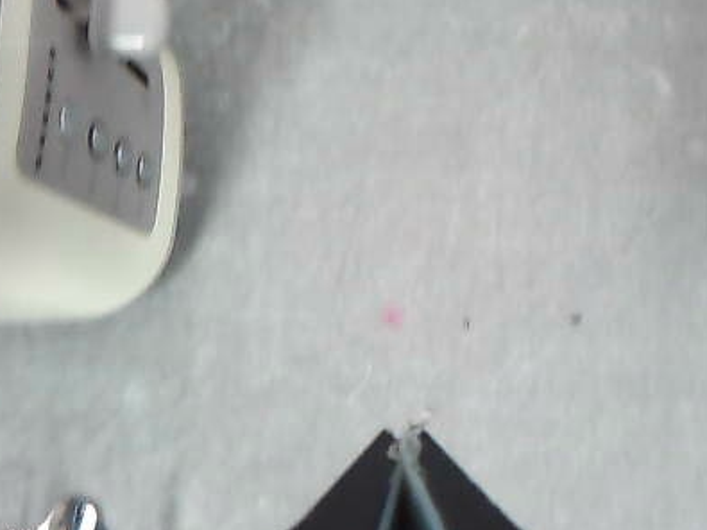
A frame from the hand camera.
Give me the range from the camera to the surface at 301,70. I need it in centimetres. 42 centimetres.
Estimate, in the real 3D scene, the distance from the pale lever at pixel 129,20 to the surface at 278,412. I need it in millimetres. 193 millimetres.
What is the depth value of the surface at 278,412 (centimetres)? 40 centimetres.
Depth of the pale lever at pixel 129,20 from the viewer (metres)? 0.29 metres.
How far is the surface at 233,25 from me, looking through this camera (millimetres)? 432 millimetres.
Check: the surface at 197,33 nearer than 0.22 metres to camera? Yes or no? No.
